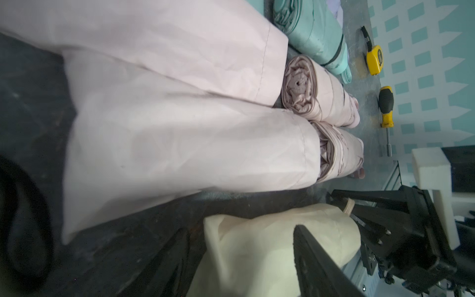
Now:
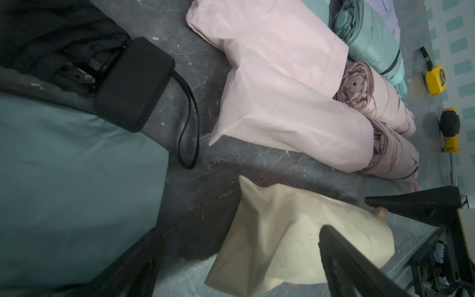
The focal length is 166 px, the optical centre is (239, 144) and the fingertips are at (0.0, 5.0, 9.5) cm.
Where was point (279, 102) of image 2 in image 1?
[181, 152]
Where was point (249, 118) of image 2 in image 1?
[122, 196]
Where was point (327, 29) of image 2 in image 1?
[259, 16]
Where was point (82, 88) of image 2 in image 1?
out of view
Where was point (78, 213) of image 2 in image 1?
out of view
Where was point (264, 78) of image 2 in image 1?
[151, 115]
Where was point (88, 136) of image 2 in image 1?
out of view
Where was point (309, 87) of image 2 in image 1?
[240, 101]
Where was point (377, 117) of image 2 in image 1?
[323, 119]
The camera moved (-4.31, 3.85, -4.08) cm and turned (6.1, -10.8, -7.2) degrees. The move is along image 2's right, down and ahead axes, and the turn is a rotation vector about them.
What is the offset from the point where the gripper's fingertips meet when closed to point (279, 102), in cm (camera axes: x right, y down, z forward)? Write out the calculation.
Match in image 1: (181, 152)
Lens distortion: small
Without the rotation = (181, 152) rotated by (-6.1, 10.8, 7.2) degrees = (212, 164)
Parallax in x = 212 - 279 = -67 px
Pixels from centre = 212 - 239 = -27 px
Depth = (focal length · move right - pixels from centre · move ahead) / parallax = (166 · (-4.31) - (-27) · (-4.08)) / (-67) = (-715.46 - 110.16) / (-67) = -825.62 / (-67) = 12.3 cm
Right of the camera ≈ 2.9 cm
Down from the camera ≈ -2.9 cm
From the fingertips = (right, down, depth) - fingertips = (2.9, -2.9, 12.3) - (0.0, 5.0, 9.5) = (2.9, -7.9, 2.8) cm
Between the fingers? no
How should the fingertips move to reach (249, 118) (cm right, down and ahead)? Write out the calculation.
Match in image 1: (122, 196)
Lens distortion: small
Without the rotation = (122, 196) rotated by (-6.1, 10.8, 7.2) degrees = (155, 197)
Parallax in x = 155 - 249 = -94 px
Pixels from centre = 155 - 239 = -84 px
Depth = (focal length · move right - pixels from centre · move ahead) / parallax = (166 · (-4.31) - (-84) · (-4.08)) / (-94) = (-715.46 - 342.72) / (-94) = -1058.18 / (-94) = 11.3 cm
Right of the camera ≈ 0.7 cm
Down from the camera ≈ -1.6 cm
From the fingertips = (right, down, depth) - fingertips = (0.7, -1.6, 11.3) - (0.0, 5.0, 9.5) = (0.7, -6.6, 1.8) cm
Between the fingers? no
